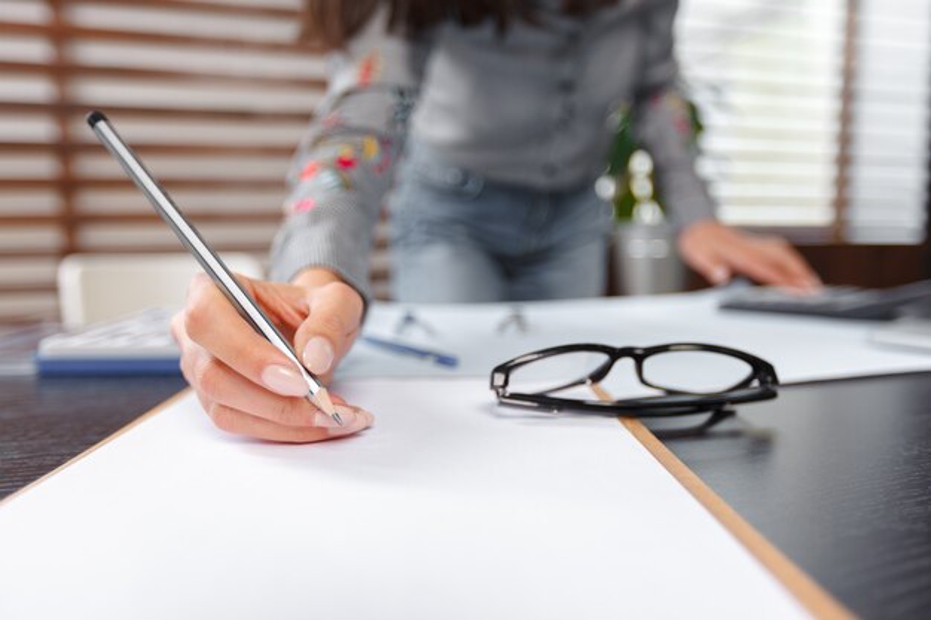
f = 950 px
> If you measured the longest edge of the pencil at (207, 256) and of the eyeglasses lens at (695, 370), which would be greater?
pencil
